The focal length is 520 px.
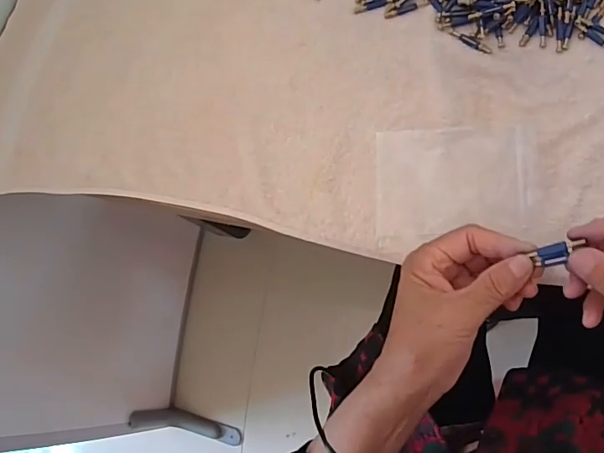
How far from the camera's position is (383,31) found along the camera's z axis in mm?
423

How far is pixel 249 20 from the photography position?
0.479m

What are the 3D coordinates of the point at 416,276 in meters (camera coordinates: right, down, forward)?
(0.069, 0.030, 0.308)

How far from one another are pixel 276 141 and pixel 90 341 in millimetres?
951

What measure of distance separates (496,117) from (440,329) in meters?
0.181

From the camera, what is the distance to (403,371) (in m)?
0.288

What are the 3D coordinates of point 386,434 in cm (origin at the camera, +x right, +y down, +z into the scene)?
(4.8, 13.4, 31.3)

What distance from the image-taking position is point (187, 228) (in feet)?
4.268

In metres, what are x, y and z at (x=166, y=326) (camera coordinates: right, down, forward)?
(-0.354, 0.245, 1.264)

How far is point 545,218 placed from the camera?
33.6 cm

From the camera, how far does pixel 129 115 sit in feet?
1.647

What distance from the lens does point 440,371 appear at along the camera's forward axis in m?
0.286

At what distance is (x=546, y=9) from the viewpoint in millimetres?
366

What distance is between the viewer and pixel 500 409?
1.529 feet
